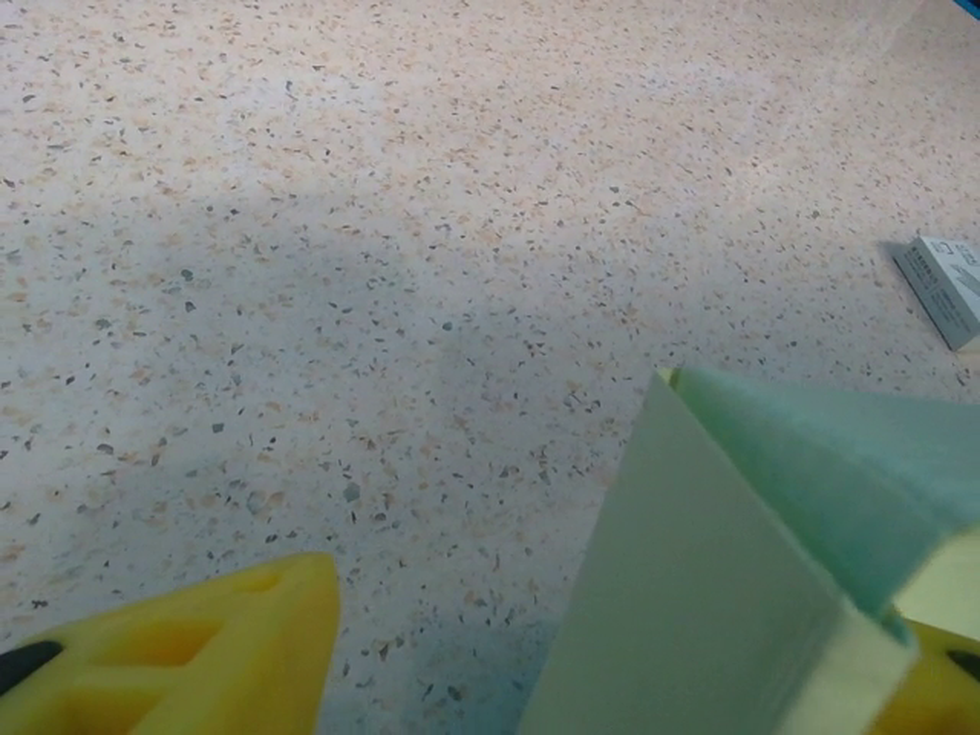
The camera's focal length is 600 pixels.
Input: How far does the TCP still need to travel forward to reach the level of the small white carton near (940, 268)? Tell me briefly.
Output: 189 mm in the pointing direction.
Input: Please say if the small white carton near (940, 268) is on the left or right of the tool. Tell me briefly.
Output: That's right.
